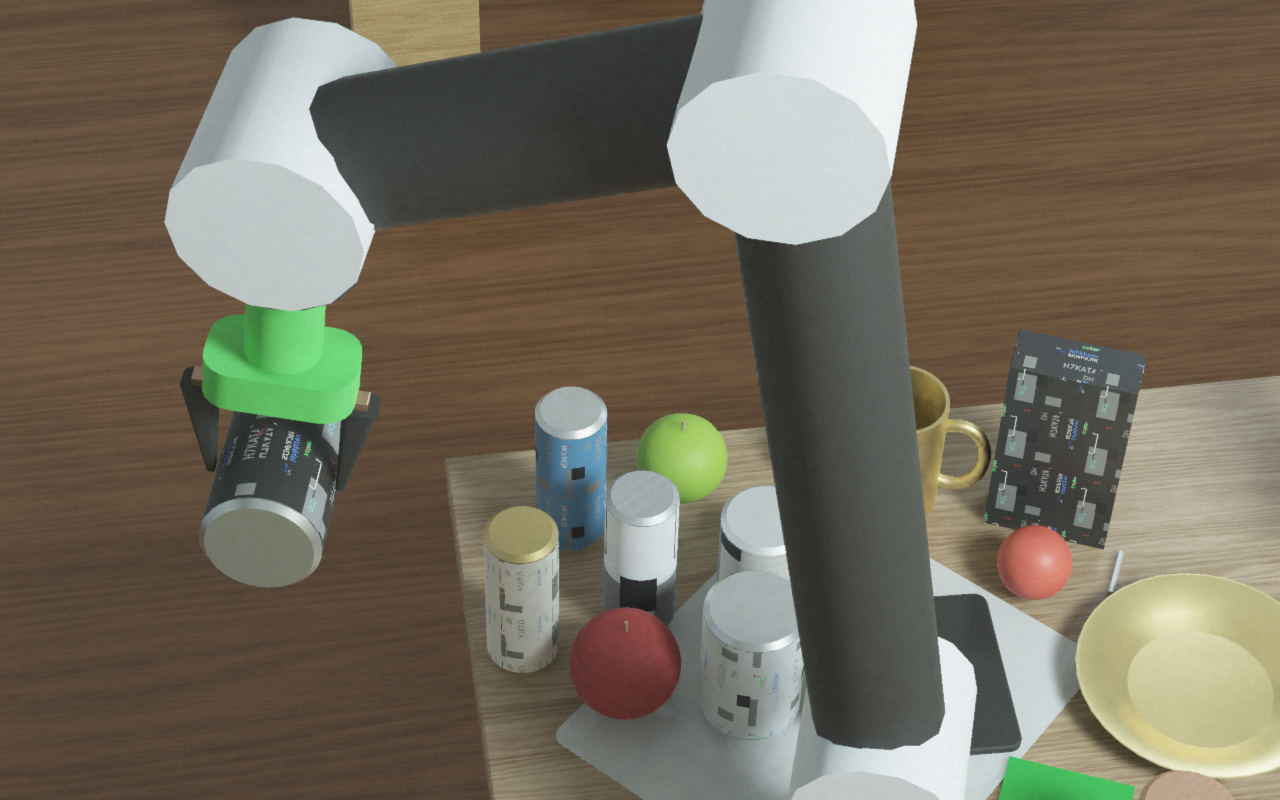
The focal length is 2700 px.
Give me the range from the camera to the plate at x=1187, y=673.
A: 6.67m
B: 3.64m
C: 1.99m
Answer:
C
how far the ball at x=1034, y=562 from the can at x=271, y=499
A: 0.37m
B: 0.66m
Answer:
B
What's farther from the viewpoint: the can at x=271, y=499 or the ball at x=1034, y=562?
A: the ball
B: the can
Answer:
A
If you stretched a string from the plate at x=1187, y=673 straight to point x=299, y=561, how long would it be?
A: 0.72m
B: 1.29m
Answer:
A
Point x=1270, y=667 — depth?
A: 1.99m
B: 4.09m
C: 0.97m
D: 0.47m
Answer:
A
